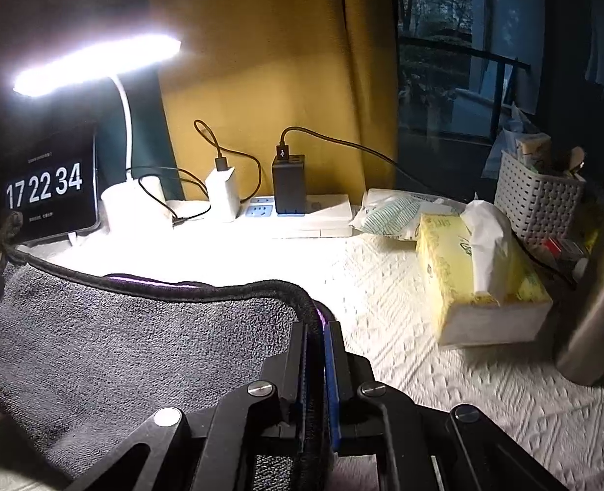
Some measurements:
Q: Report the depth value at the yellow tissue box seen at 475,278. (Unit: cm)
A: 18.6 cm
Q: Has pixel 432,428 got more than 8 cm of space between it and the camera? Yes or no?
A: No
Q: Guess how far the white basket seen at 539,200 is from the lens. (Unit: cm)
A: 27.3 cm
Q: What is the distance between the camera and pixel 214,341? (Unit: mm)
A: 146 mm
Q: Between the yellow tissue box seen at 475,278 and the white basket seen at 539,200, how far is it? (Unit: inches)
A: 7.7 in
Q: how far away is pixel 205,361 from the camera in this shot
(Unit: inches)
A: 5.5 in
